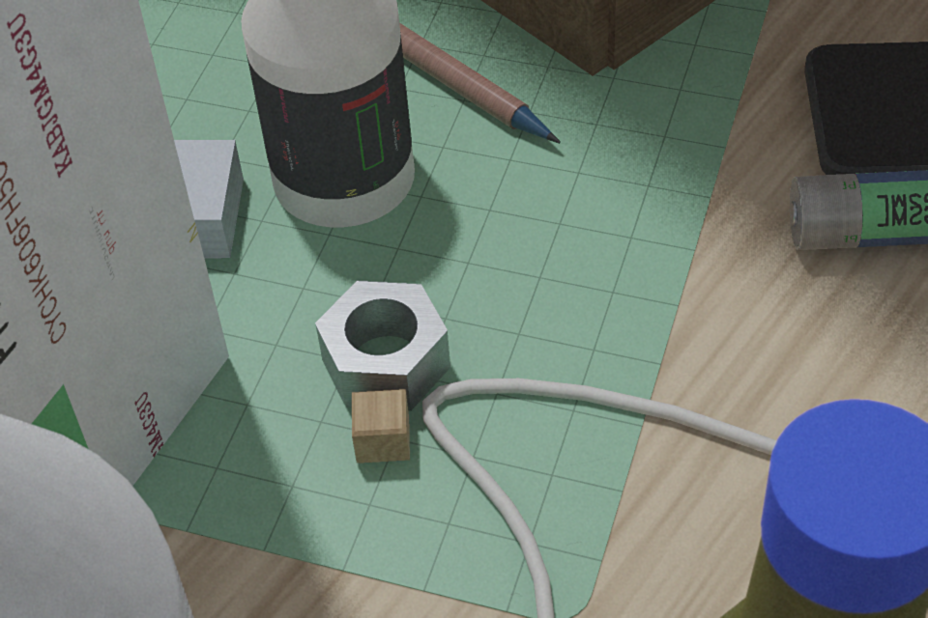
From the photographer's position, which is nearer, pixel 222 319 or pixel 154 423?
pixel 154 423

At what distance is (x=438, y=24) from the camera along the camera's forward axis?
2.260 feet

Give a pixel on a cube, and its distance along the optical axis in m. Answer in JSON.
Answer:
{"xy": [380, 426], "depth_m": 0.541}

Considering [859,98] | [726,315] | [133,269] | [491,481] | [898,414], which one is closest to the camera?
[898,414]

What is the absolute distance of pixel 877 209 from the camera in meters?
0.583

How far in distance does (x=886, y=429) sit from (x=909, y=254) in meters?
0.340

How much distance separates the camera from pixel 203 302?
0.553m

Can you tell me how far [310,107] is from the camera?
574mm

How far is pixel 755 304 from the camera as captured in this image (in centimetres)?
58.8

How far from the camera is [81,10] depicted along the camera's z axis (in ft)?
1.442

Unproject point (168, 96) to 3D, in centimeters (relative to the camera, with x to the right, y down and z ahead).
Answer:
(-11.7, -8.4, 67.0)

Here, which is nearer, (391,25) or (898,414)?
(898,414)

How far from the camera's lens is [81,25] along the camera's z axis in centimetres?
44.2

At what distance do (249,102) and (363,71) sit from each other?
109 millimetres

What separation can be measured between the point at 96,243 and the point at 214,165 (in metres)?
0.137

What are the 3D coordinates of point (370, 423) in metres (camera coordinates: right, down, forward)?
(-0.030, 0.037, 0.542)

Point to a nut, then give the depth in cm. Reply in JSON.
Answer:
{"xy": [382, 319], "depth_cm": 57.9}

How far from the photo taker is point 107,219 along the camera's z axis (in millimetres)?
484

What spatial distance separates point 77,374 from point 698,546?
0.645 feet
